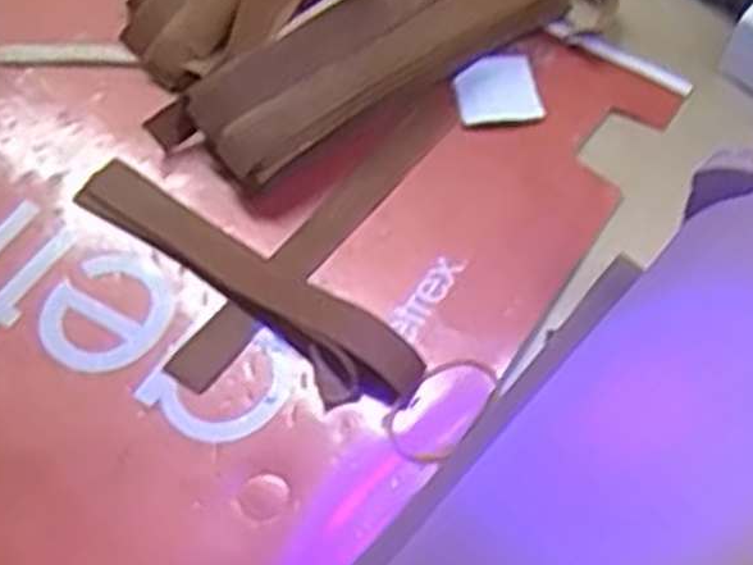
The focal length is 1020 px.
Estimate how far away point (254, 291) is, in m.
0.421
